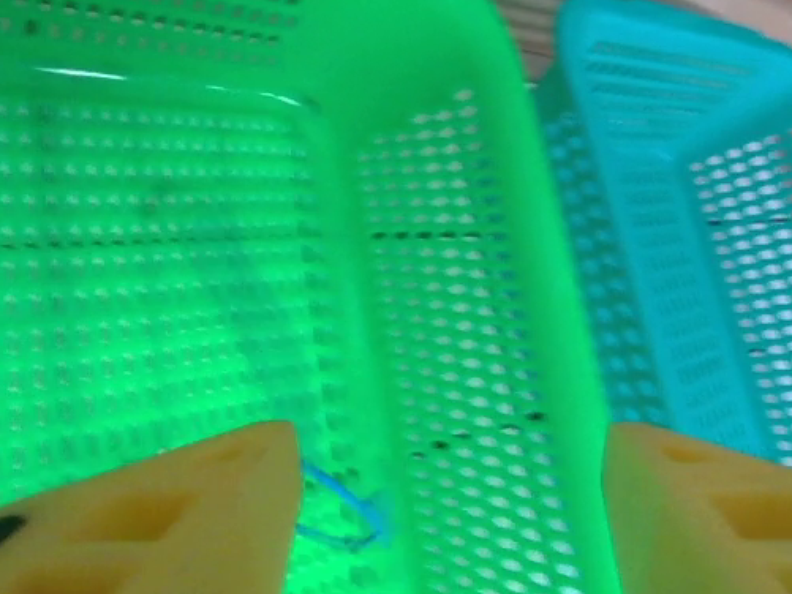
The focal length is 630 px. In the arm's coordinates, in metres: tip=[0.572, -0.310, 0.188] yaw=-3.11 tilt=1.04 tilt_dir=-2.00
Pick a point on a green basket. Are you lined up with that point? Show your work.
Green basket: pixel (247, 191)
Where the gripper would land if lowered straight down: (159, 479)
Error right in the picture ≈ 0.014 m
Error up in the picture ≈ 0.114 m
Picture right, in the arm's axes = (cos(yaw), sin(yaw)) = (cos(-3.11), sin(-3.11)) = (-1.000, -0.032)
Picture up, in the arm's axes = (-sin(yaw), cos(yaw)) = (0.032, -1.000)
Move = error right × picture right + error up × picture up = 0.014 × (-1.000, -0.032) + 0.114 × (0.032, -1.000) = (-0.010, -0.114) m
Target = tip + move = (0.572, -0.310) + (-0.010, -0.114) = (0.562, -0.424) m
Length of the move = √((-0.010)² + (-0.114)²) = 0.114 m
Lined up (within 0.02 m)? 0.114 ≥ 0.02, so no
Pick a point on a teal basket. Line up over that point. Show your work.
Teal basket: pixel (753, 334)
Where the gripper would land if lowered straight down: (159, 479)
Error right in the picture ≈ 0.367 m
Error up in the picture ≈ 0.100 m
Picture right, in the arm's axes = (cos(yaw), sin(yaw)) = (cos(-3.11), sin(-3.11)) = (-1.000, -0.032)
Picture up, in the arm's axes = (-sin(yaw), cos(yaw)) = (0.032, -1.000)
Move = error right × picture right + error up × picture up = 0.367 × (-1.000, -0.032) + 0.100 × (0.032, -1.000) = (-0.364, -0.112) m
Target = tip + move = (0.572, -0.310) + (-0.364, -0.112) = (0.208, -0.422) m
Length of the move = √((-0.364)² + (-0.112)²) = 0.381 m
Lined up before the move (within 0.02 m)? 0.381 ≥ 0.02, so no
